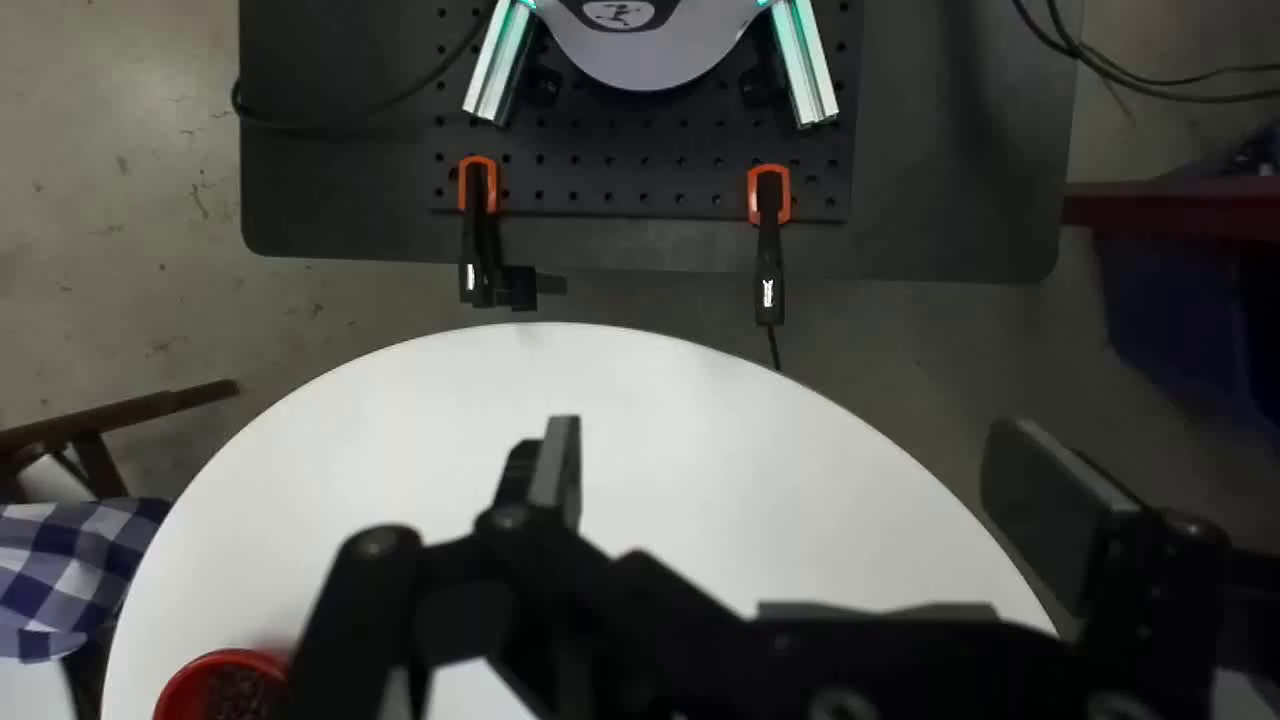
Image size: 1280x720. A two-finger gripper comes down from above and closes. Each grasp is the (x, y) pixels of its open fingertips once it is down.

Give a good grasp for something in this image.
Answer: [[455, 233], [514, 238]]

